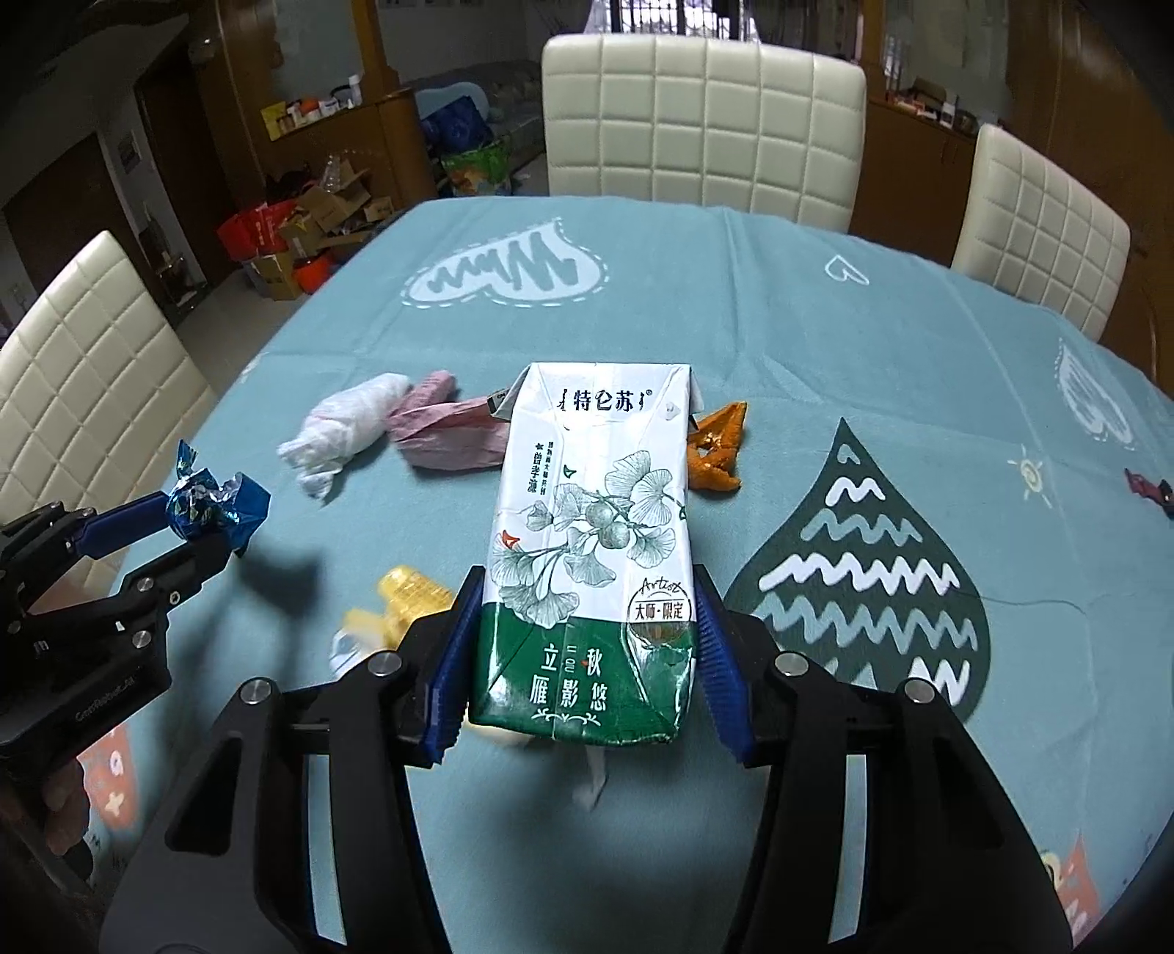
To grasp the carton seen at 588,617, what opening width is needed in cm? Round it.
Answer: 5 centimetres
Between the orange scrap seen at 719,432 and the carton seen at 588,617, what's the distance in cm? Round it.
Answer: 14 centimetres
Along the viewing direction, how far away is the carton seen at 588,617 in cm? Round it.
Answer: 10 centimetres
